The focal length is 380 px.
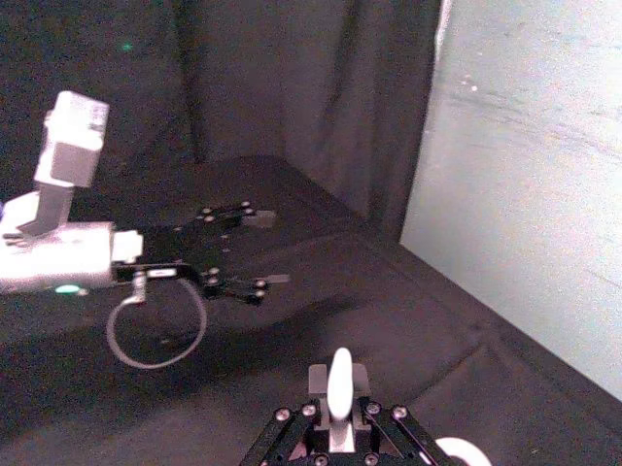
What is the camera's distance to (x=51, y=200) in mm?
251

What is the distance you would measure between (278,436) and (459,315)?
1.303ft

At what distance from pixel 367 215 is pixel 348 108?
271 mm

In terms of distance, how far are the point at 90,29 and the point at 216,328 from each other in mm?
501

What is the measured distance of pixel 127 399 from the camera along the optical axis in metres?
0.346

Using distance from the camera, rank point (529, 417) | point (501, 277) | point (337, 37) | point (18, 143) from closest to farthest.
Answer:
point (529, 417), point (18, 143), point (337, 37), point (501, 277)

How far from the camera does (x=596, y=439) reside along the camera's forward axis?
0.346 m

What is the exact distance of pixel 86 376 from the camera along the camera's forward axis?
0.362 m

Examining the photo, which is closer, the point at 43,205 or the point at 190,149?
the point at 43,205

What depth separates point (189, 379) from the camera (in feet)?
1.211

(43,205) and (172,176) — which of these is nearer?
(43,205)

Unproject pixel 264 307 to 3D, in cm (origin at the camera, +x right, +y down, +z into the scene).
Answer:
(-5.4, 8.8, 45.9)

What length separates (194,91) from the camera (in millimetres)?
703

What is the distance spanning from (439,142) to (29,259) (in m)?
0.769

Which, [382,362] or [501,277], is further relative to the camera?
[501,277]

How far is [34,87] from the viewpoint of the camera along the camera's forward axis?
0.587 meters

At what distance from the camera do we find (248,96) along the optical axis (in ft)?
2.475

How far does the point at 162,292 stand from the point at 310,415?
0.380 metres

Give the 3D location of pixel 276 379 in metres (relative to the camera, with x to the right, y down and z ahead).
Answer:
(-0.033, 0.144, 0.378)

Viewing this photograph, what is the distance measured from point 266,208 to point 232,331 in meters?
0.280

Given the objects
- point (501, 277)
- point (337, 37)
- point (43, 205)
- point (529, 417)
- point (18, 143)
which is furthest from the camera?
point (501, 277)

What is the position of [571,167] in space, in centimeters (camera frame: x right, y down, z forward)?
(43.4, -11.0, 62.9)

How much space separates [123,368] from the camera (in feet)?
1.221
